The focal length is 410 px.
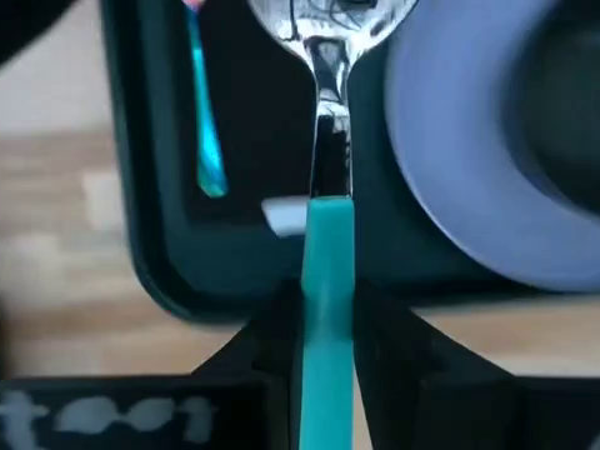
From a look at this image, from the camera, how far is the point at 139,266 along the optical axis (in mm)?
299

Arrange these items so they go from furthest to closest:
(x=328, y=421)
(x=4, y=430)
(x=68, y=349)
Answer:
(x=68, y=349), (x=328, y=421), (x=4, y=430)

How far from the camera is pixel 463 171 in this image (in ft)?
0.988

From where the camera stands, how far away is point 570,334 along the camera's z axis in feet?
1.053

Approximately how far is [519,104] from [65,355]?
0.409 meters

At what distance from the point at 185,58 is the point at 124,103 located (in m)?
0.057

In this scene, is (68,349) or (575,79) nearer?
(575,79)

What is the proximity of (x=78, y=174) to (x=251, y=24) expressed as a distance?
178 millimetres

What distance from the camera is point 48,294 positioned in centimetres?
32.5

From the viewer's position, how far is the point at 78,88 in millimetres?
310

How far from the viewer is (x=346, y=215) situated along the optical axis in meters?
0.098

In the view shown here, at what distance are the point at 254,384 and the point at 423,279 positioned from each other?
0.975 ft

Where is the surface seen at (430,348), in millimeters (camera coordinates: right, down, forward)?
(22, 21, 68)

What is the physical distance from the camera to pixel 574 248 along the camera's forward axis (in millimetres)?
288

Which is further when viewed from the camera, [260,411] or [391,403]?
[391,403]

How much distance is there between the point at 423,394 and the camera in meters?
0.060

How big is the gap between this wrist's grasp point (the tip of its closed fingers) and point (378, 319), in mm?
30

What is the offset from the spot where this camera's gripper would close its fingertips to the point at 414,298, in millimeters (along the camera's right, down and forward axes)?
(77, 35, 194)

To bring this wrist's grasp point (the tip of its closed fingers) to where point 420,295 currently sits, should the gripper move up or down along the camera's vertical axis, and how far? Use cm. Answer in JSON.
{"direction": "down", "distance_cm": 3.3}

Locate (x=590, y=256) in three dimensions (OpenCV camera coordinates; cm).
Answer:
(20.4, 2.2, 28.5)

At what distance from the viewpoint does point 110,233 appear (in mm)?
319

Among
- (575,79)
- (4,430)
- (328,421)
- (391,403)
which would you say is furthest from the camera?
(575,79)

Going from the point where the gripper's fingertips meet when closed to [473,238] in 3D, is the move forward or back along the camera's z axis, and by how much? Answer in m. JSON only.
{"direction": "forward", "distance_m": 0.175}

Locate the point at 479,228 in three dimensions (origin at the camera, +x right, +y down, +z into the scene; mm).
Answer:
(128, 2, 291)

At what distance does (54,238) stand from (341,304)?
30.5cm

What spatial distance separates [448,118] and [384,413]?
268 mm

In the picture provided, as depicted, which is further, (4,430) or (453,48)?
(453,48)
